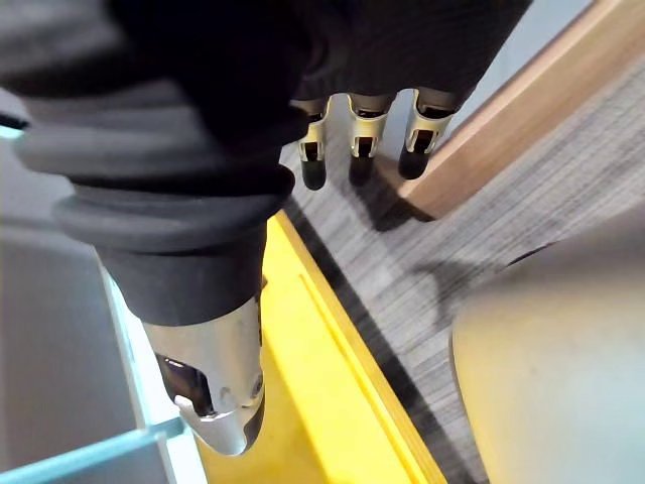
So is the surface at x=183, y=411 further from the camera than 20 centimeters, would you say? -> No.
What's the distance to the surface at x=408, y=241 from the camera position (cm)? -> 65 centimeters from the camera.
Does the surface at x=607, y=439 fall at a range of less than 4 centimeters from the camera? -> No.
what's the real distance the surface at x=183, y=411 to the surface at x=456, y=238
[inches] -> Roughly 23 inches in a straight line.
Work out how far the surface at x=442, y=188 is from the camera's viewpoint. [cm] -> It's 49 centimeters away.
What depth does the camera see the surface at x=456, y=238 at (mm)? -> About 593 millimeters from the camera.
